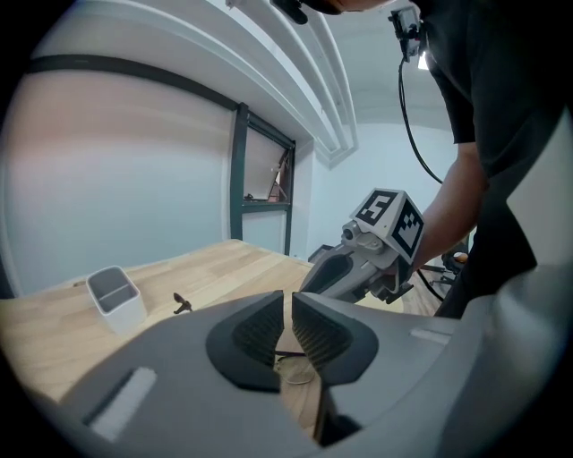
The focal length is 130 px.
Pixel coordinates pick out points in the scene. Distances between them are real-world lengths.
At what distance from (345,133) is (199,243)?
7.781ft

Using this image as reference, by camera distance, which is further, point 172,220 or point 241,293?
point 172,220

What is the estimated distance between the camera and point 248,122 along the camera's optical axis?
3.429ft

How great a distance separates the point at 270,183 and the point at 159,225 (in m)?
1.389

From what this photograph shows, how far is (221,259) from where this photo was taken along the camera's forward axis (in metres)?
0.488

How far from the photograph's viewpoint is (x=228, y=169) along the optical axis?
102.4 cm

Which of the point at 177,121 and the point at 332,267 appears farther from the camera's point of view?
the point at 177,121

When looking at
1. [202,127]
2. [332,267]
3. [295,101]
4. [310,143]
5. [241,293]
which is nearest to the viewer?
[332,267]

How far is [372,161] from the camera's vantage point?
6.626ft

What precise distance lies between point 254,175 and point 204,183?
2.268 ft

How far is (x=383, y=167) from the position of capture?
6.366 feet

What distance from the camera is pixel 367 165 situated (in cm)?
207.4

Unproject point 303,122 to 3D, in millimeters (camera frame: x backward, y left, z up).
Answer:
(-1290, -206, 1163)

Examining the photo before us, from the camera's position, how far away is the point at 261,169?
5.033 ft

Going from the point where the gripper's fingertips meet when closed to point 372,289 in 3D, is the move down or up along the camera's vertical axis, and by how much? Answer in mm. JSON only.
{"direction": "down", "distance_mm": 39}

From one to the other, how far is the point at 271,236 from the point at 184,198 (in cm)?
112.7

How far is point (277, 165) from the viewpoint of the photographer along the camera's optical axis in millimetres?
1770

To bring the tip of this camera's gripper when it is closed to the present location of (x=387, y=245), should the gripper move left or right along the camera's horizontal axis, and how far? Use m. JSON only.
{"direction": "right", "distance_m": 0.114}

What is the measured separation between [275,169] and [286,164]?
0.182m

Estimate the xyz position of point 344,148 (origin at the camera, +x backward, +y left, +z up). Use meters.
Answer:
(-2.216, -1.102, 1.458)

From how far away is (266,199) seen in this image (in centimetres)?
180.9

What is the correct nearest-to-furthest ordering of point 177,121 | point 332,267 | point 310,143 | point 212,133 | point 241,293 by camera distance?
point 332,267 < point 241,293 < point 177,121 < point 212,133 < point 310,143

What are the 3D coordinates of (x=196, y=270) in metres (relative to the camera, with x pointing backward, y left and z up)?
(-0.389, 0.296, -0.148)

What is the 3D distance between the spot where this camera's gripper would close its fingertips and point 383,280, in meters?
0.137

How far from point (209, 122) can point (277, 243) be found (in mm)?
1588

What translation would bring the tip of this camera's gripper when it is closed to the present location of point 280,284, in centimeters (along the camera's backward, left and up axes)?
(-26.7, 2.2, -11.7)

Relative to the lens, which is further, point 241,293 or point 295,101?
point 295,101
